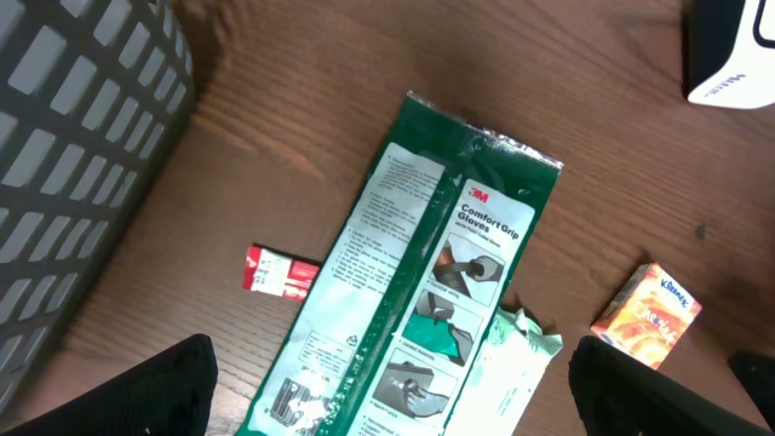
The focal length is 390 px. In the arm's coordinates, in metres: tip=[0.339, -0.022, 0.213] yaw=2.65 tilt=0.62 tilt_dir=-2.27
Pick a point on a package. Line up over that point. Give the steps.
Package: at (385, 337)
Where the gripper would land: (348, 304)
Gap right in the picture ≈ 0.027 m
Gap up in the picture ≈ -0.023 m
Picture right, in the arm's axes = (cos(yaw), sin(yaw)) = (cos(2.65), sin(2.65)) = (-0.882, 0.472)
Picture up, in the arm's axes = (-sin(yaw), cos(yaw)) = (-0.472, -0.882)
Move = gap right · picture right + gap up · picture up = 0.027 · (-0.882, 0.472) + (-0.023) · (-0.472, -0.882) = (-0.013, 0.033) m
Target = tip + move = (0.339, -0.022) + (-0.013, 0.033) = (0.326, 0.011) m
Distance to move = √((-0.013)² + 0.033²) = 0.035 m
Lined up before moving (within 0.02 m)? 0.035 ≥ 0.02, so no
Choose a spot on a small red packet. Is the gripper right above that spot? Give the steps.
Small red packet: at (279, 274)
Where the gripper would land: (348, 304)
Gap right in the picture ≈ -0.054 m
Gap up in the picture ≈ 0.022 m
Picture right, in the arm's axes = (cos(yaw), sin(yaw)) = (cos(2.65), sin(2.65)) = (-0.882, 0.472)
Picture up, in the arm's axes = (-sin(yaw), cos(yaw)) = (-0.472, -0.882)
Move = gap right · picture right + gap up · picture up = -0.054 · (-0.882, 0.472) + 0.022 · (-0.472, -0.882) = (0.037, -0.045) m
Target = tip + move = (0.339, -0.022) + (0.037, -0.045) = (0.376, -0.067) m
Distance to move = √(0.037² + (-0.045)²) = 0.058 m
Lined up (within 0.02 m)? 0.058 ≥ 0.02, so no
